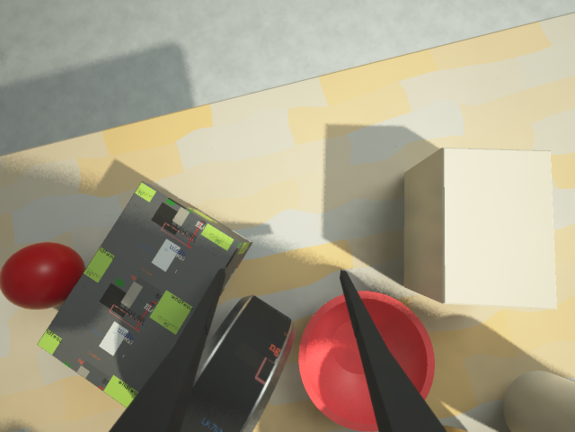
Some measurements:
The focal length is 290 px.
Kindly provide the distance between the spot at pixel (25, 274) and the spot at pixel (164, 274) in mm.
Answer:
roughly 82 millimeters
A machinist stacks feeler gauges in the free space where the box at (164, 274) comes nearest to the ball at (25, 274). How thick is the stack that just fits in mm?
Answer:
roughly 10 millimeters
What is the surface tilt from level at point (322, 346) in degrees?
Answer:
roughly 39 degrees
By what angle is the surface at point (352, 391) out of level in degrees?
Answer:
roughly 41 degrees
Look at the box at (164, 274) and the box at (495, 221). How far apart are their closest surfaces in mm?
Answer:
roughly 105 millimeters
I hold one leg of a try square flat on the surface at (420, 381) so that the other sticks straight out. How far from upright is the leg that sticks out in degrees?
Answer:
roughly 70 degrees
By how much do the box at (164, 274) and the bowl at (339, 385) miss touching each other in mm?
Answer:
roughly 58 millimeters
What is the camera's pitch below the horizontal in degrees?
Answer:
roughly 84 degrees
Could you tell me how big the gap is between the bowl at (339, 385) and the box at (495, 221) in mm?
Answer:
roughly 10 millimeters
